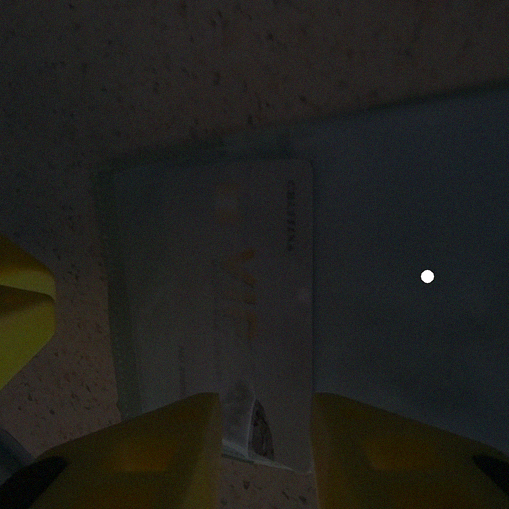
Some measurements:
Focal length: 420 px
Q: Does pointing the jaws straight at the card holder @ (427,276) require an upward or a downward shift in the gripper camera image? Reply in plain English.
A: The gripper, to aim squarely at the card holder @ (427,276), must move in the image up.
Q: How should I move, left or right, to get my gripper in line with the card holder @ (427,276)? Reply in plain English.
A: The card holder @ (427,276) is positioned to the gripper's right.
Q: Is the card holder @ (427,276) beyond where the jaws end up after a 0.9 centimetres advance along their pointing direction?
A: Yes
